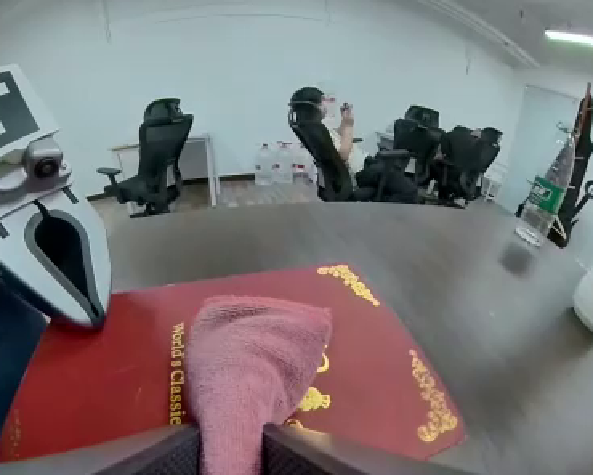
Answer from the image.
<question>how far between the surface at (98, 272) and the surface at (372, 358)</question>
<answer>Around 20.1 centimeters.</answer>
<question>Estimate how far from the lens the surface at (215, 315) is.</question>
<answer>Around 10.8 centimeters.</answer>
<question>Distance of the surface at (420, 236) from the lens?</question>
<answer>Around 44.2 centimeters.</answer>
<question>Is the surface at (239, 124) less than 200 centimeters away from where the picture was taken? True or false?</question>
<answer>False.</answer>
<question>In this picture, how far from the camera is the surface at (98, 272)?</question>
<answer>Around 14.0 centimeters.</answer>
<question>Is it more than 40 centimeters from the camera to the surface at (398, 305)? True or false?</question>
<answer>False.</answer>
